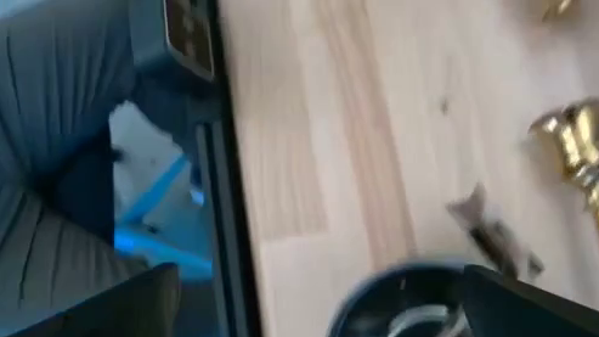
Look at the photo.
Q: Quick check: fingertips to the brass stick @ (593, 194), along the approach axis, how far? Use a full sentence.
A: Moving straight along its axis, the tool tip reaches the level of the brass stick @ (593, 194) after 7 centimetres.
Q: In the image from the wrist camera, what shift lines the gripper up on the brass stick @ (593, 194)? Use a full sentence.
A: To aim the arm at the brass stick @ (593, 194), jog it 12 centimetres to the right and 0 centimetres up.
